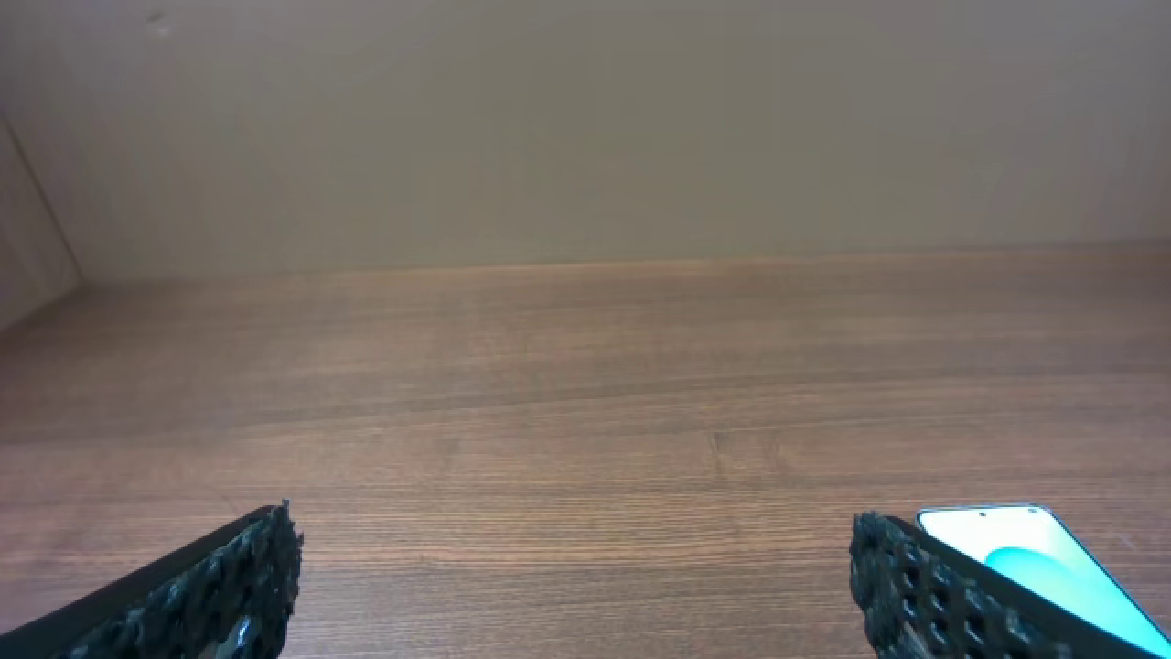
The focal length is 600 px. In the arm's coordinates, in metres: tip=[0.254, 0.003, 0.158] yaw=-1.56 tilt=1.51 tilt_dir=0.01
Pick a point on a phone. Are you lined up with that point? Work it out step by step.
Phone: at (1034, 551)
Where the gripper would land if lowered vertically: below the picture
Offset right in the picture ≈ 0.208 m
Offset up in the picture ≈ 0.127 m
Picture right, in the arm's axes = (cos(yaw), sin(yaw)) = (cos(-1.56), sin(-1.56)) = (0.011, -1.000)
Picture up, in the arm's axes = (-sin(yaw), cos(yaw)) = (1.000, 0.011)
Move = offset right · picture right + offset up · picture up = 0.208 · (0.011, -1.000) + 0.127 · (1.000, 0.011) = (0.129, -0.207) m
Target = tip + move = (0.254, 0.003) + (0.129, -0.207) = (0.383, -0.204) m
Distance to move = √(0.129² + (-0.207)²) = 0.244 m
Lined up (within 0.02 m)? 0.244 ≥ 0.02, so no
